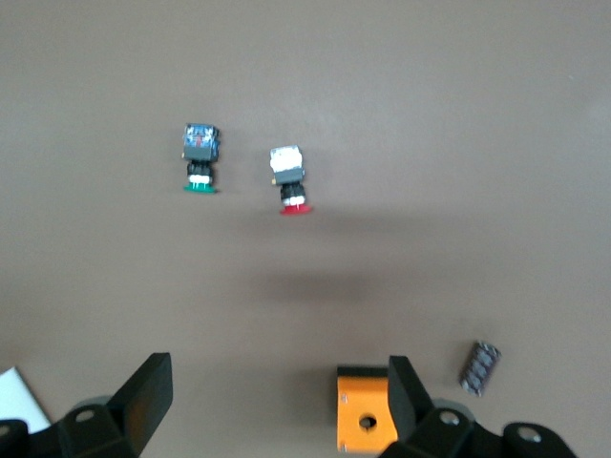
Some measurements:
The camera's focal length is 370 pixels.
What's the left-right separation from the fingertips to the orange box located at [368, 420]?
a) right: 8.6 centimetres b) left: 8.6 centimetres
a)

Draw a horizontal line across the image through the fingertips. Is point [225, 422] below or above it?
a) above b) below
b)

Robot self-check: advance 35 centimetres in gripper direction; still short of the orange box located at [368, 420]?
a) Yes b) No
b)

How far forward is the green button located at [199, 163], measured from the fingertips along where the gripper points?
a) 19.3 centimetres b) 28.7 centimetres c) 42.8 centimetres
b)

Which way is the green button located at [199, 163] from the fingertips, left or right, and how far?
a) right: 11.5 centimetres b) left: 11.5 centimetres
b)

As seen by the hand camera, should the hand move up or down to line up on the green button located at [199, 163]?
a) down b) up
b)

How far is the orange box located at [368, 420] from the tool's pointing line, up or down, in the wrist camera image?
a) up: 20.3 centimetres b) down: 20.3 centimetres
b)

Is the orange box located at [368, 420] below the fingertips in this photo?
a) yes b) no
a)

